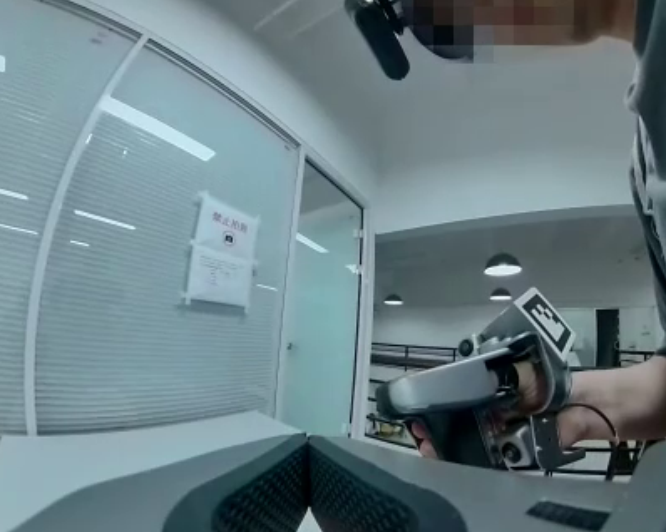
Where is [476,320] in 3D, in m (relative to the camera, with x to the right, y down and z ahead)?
(3.000, 1.059, 4.842)

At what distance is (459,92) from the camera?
2.140 metres

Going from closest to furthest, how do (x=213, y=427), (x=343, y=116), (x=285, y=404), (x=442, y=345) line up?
(x=213, y=427), (x=285, y=404), (x=343, y=116), (x=442, y=345)

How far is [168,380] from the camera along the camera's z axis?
0.777m

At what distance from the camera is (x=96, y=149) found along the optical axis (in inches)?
25.72

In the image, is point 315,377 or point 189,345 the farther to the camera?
point 315,377

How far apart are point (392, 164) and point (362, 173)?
1.366 feet

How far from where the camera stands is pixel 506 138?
6.301ft

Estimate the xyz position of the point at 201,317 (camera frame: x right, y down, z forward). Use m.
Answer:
(-0.544, 0.202, 0.944)

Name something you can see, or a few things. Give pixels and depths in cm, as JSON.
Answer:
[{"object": "white table", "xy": [112, 454], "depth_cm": 42.6}]

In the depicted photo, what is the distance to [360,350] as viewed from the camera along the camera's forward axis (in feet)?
6.615

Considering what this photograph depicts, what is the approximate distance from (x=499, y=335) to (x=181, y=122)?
1306 mm

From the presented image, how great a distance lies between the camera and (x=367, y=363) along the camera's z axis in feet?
6.619

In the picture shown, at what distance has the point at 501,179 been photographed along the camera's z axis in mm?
1871

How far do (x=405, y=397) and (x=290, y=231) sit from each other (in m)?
1.356

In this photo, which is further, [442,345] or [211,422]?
[442,345]

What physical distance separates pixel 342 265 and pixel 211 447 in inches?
61.39

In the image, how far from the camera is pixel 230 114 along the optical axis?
1178 mm
